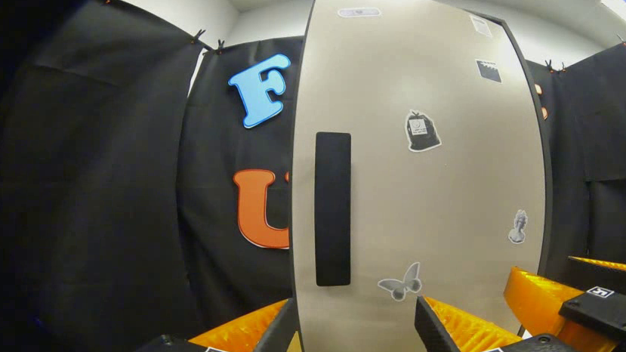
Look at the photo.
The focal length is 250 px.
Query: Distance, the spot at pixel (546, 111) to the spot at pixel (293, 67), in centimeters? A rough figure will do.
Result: About 112 cm
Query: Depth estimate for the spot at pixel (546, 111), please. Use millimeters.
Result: About 653 mm
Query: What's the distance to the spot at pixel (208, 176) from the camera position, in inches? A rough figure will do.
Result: About 32 in
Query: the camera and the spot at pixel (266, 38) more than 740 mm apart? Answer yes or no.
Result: Yes
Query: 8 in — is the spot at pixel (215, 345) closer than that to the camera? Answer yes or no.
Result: Yes
